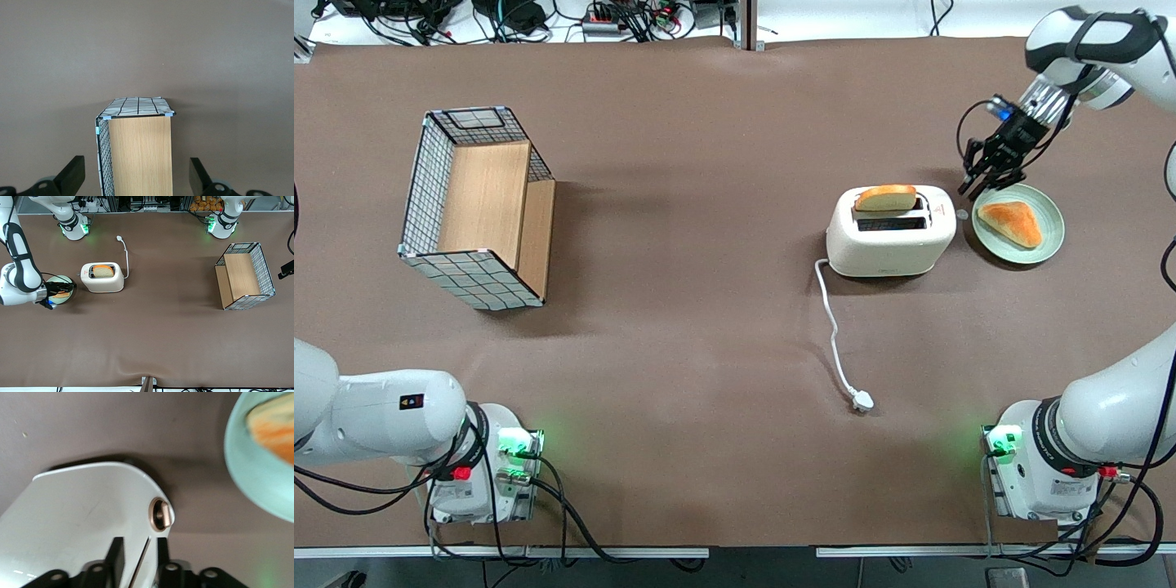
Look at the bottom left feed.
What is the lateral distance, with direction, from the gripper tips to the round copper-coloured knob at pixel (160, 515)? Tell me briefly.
Around 1.5 cm to the right.

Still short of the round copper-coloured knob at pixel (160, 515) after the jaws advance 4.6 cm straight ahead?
yes

